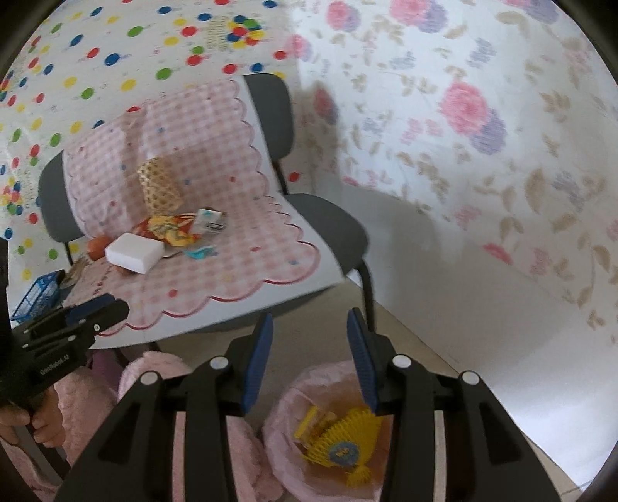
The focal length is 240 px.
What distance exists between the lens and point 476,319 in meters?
0.464

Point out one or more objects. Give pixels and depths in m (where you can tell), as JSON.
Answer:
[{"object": "blue basket", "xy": [36, 295]}, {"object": "pink-lined bin", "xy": [286, 436], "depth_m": 0.306}]

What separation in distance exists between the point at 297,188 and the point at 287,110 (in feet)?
1.396

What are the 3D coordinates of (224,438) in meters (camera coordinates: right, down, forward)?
(-0.022, 0.046, 0.046)

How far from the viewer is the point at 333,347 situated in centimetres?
72.6

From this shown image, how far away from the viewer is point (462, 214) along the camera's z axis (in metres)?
0.419

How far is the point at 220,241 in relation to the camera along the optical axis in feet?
1.358

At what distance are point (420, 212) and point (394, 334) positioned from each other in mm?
417

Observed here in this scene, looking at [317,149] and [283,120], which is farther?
[317,149]

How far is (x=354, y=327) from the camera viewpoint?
102 mm

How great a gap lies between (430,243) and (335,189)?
40.7cm

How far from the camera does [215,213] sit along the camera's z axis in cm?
48.5

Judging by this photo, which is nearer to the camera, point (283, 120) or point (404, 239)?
point (283, 120)

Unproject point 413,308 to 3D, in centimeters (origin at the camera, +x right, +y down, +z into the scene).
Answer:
(32.7, 14.9, 68.2)

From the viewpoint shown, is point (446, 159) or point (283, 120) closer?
point (446, 159)

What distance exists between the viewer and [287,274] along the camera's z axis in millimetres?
316

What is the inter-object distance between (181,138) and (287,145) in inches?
10.59

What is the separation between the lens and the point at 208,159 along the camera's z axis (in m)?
0.510
